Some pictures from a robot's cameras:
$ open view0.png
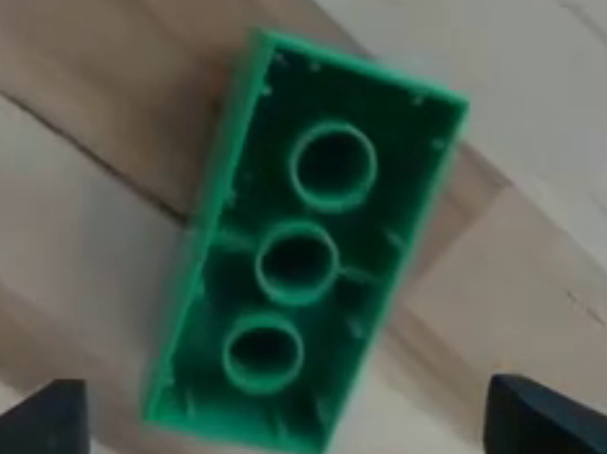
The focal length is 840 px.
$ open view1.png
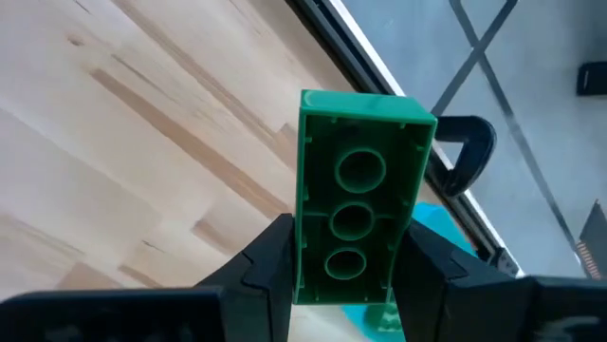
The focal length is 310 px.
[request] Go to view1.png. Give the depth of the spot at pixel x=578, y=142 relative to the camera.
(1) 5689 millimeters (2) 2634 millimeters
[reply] 2
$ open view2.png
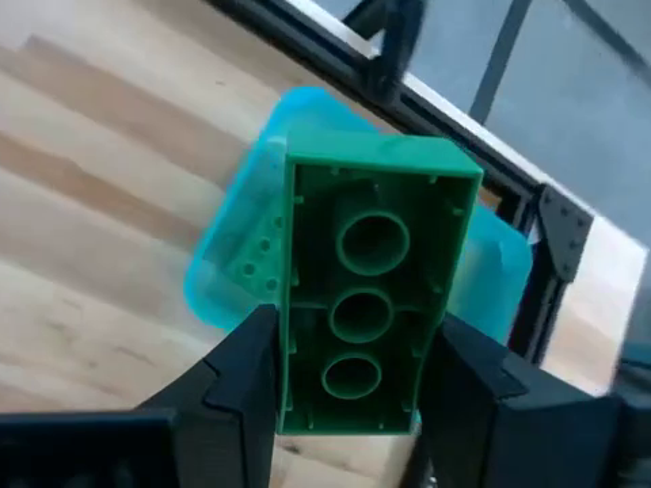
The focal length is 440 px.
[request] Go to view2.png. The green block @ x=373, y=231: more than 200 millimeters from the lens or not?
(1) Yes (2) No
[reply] 2
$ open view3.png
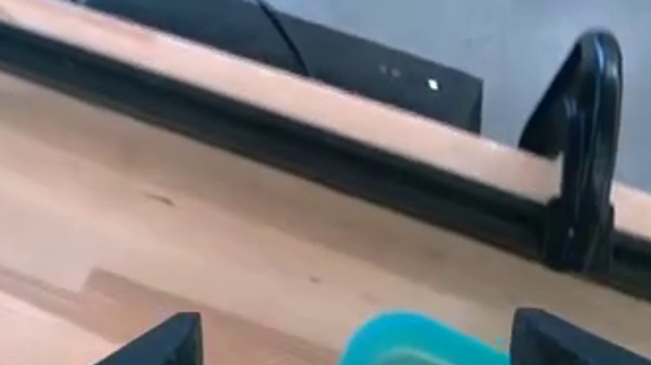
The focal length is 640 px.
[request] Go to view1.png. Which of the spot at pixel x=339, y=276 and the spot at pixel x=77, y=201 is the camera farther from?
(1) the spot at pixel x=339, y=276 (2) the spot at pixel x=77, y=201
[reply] 2
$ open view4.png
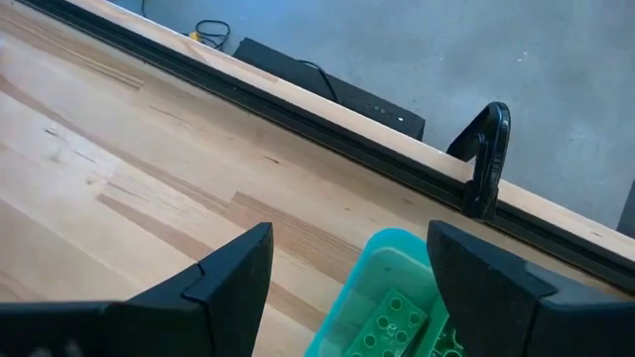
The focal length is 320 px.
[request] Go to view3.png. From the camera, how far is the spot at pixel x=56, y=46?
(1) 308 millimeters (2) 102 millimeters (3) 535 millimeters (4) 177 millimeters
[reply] 1
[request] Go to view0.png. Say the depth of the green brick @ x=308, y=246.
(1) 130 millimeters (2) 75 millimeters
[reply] 1
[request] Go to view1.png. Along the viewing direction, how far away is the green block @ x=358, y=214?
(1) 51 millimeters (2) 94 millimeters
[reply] 2
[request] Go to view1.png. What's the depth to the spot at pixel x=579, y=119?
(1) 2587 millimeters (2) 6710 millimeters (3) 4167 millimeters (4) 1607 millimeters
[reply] 1
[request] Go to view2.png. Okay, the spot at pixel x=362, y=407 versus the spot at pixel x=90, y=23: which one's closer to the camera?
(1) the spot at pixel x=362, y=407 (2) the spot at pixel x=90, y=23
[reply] 1
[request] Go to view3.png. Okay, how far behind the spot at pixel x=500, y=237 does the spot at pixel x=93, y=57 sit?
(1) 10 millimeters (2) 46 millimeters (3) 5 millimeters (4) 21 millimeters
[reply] 2
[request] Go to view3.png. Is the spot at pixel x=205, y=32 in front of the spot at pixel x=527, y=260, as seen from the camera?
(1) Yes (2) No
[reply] 2
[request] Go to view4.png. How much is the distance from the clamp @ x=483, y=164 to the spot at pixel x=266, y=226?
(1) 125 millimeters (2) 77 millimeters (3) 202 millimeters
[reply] 3
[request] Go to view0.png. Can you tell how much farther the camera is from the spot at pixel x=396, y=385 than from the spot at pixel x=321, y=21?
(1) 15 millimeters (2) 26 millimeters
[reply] 2
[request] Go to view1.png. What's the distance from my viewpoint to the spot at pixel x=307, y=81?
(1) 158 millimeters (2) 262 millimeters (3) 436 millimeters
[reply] 2
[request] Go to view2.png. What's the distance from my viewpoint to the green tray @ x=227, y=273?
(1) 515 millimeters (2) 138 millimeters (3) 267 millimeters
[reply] 3
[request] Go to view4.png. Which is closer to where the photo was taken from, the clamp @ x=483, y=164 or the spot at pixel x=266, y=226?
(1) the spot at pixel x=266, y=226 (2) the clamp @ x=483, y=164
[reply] 1
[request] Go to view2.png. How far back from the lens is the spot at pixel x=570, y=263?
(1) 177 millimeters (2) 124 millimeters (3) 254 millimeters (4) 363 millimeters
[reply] 4
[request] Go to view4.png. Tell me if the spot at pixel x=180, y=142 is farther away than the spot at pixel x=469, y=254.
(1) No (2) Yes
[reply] 2
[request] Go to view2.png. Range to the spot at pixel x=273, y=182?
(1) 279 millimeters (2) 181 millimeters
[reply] 1
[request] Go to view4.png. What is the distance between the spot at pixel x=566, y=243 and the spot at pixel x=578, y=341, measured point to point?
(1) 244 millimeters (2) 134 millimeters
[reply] 1
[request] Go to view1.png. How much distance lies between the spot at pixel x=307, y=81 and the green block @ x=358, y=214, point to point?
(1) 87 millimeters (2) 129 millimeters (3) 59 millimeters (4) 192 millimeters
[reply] 4
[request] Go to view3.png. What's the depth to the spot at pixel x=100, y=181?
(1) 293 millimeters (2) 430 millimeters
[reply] 1
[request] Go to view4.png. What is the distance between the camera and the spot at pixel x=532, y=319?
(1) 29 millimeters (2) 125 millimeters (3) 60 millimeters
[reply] 3
